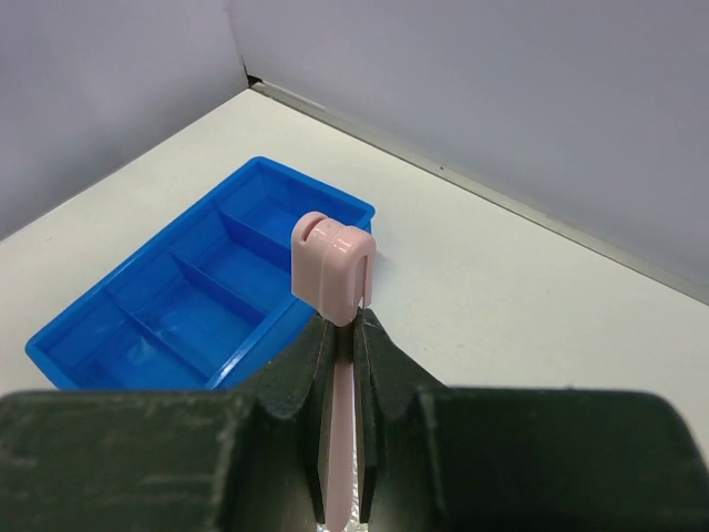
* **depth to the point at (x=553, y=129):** 0.537 metres
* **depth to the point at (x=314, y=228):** 0.119 metres
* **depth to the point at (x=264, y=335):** 0.419 metres
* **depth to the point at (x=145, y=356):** 0.502 metres
